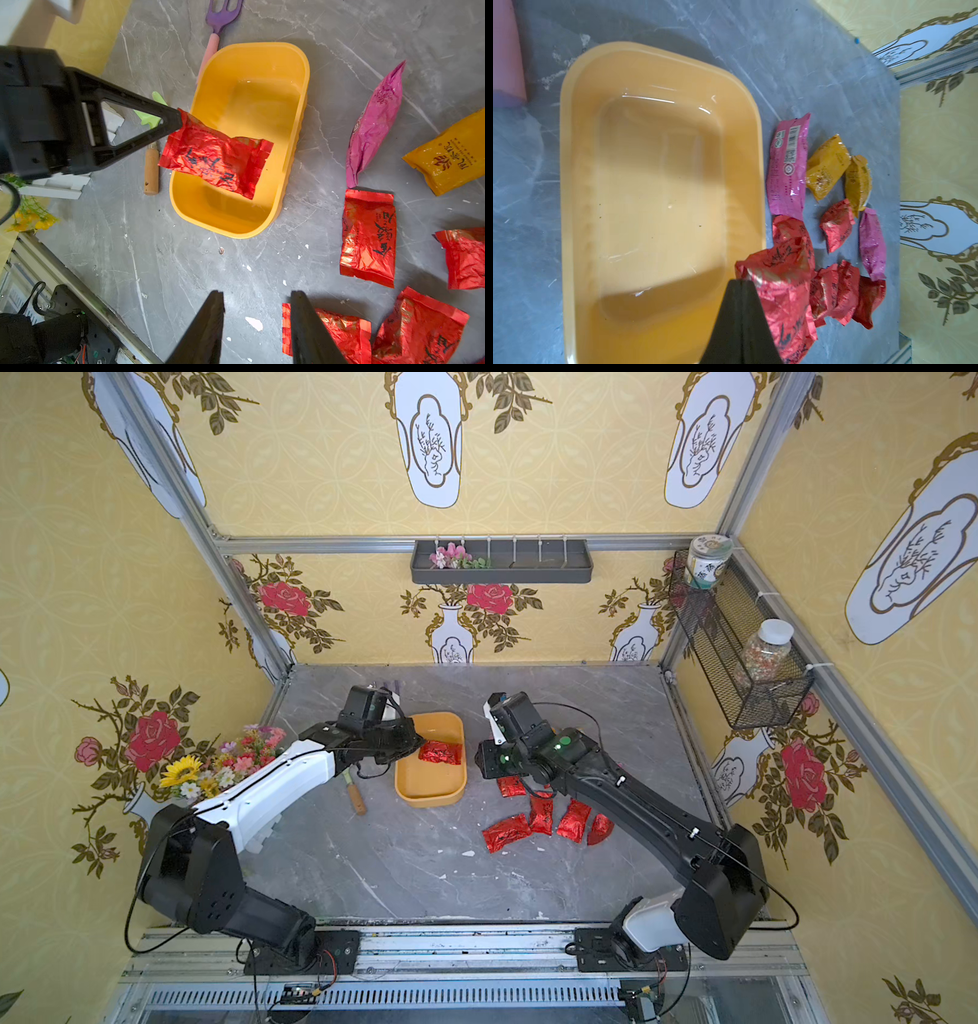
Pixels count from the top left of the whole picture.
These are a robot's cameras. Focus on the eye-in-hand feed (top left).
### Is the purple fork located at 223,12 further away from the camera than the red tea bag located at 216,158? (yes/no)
Yes.

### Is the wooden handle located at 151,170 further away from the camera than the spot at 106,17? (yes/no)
No.

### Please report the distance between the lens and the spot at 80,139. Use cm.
14.9

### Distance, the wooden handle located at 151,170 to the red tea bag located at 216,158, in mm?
251

